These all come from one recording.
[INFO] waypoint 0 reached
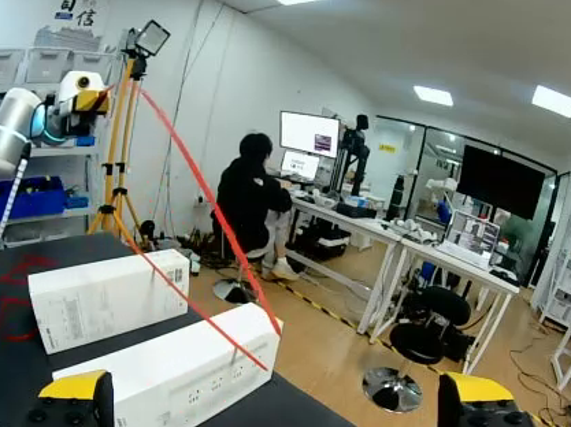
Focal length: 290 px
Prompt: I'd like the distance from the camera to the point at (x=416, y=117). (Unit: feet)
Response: 16.8

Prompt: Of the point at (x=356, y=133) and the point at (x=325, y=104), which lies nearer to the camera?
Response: point at (x=356, y=133)

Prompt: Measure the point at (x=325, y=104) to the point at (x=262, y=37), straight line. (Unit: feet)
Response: 5.4

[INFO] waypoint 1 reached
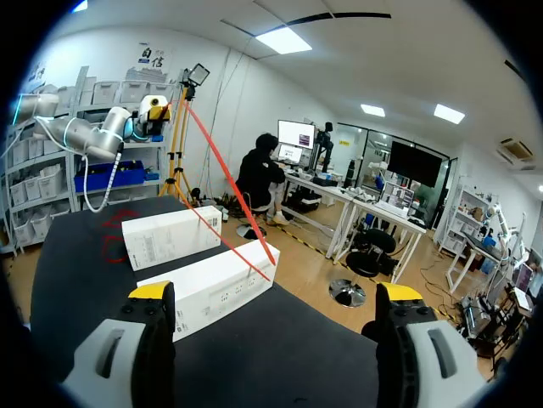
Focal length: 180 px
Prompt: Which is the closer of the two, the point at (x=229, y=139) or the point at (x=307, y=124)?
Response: point at (x=307, y=124)

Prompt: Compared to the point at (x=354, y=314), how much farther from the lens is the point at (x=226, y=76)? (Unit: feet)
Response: 3.3

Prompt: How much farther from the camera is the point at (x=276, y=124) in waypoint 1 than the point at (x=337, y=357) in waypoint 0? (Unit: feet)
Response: 6.1

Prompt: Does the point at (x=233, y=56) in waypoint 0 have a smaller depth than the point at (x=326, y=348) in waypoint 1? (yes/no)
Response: no

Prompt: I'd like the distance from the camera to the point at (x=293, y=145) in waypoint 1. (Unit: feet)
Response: 8.2

